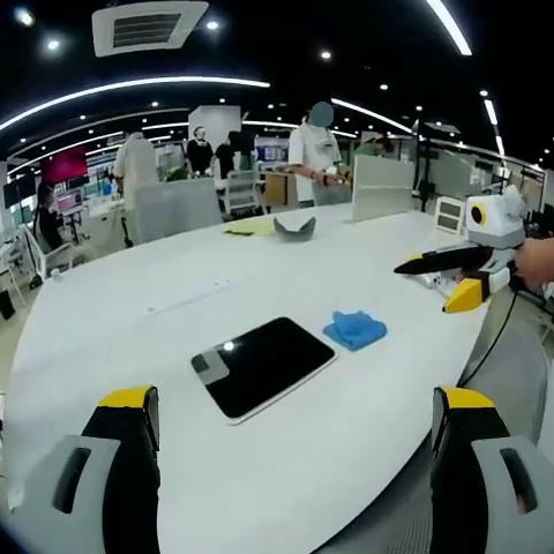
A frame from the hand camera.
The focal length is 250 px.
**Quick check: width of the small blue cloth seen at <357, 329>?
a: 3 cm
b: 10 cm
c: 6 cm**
b

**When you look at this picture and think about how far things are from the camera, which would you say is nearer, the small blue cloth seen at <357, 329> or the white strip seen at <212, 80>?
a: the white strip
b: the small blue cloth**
b

